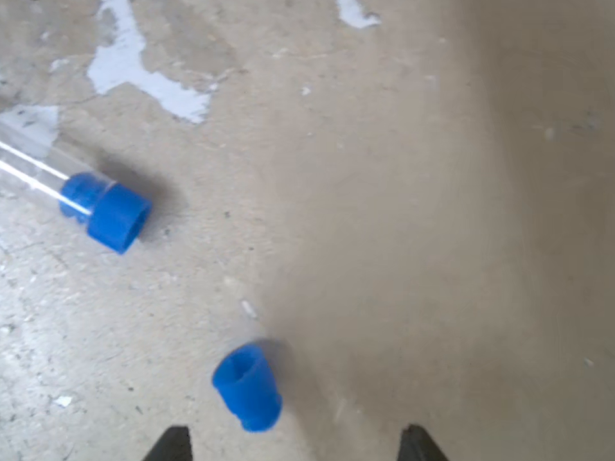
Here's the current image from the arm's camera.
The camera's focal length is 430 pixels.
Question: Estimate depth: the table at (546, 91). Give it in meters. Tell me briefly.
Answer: It's roughly 0.143 meters from the lens.

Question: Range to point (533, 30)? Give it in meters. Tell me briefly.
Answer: 0.139 meters, roughly.

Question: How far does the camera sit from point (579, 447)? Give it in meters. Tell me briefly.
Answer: Close to 0.165 meters.

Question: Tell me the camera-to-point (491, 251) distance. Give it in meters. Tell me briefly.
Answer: The camera is 0.147 meters from point (491, 251).

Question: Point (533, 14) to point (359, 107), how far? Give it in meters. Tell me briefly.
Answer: roughly 0.064 meters

